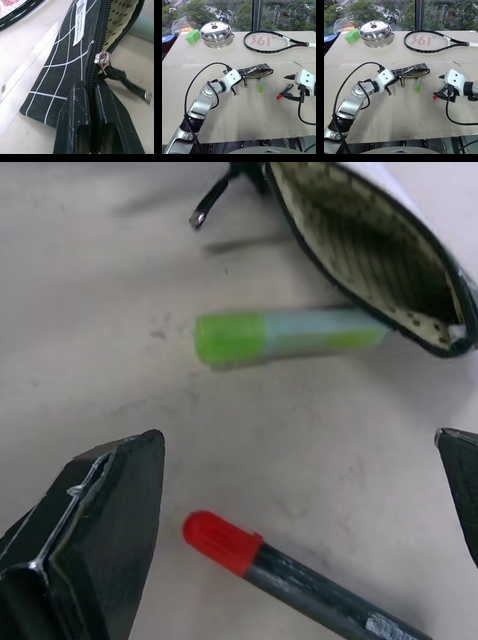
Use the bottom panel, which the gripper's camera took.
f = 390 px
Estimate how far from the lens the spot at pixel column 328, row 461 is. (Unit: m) Approx. 0.173 metres.
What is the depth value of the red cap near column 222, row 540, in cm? Approx. 14.4 centimetres.
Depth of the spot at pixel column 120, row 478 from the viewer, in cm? Approx. 7.2 centimetres.
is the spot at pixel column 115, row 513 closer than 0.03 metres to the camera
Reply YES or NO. NO.
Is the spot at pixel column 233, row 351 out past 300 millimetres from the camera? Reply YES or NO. NO.
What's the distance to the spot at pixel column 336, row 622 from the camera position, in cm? Approx. 14.1 centimetres.
